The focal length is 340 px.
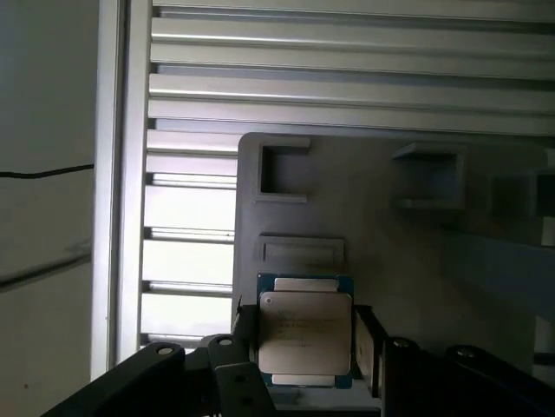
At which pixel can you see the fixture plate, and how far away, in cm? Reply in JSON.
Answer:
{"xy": [416, 252], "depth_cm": 24.1}

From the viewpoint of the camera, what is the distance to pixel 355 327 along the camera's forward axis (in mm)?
153

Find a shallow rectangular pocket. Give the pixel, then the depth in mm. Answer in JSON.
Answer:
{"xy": [301, 250], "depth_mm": 234}

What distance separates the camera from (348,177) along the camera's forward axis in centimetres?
24.0

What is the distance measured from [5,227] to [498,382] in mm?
1364

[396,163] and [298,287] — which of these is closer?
[298,287]

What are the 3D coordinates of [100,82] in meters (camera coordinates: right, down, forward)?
(-0.130, -0.095, 0.247)

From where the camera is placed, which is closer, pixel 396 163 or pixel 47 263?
pixel 396 163

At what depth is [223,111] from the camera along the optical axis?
247 mm

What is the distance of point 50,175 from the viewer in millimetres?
1052

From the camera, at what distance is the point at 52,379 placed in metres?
1.111

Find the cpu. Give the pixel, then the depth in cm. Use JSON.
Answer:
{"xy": [305, 334], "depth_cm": 15.7}

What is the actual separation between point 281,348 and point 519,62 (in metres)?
0.253

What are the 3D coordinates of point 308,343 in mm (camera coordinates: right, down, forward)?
(14, 60, 157)

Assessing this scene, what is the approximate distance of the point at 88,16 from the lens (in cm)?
105.4

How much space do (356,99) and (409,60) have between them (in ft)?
0.153

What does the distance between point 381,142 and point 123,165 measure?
0.616 feet

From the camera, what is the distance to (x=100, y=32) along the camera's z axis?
0.806 ft

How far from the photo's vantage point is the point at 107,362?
25.2cm
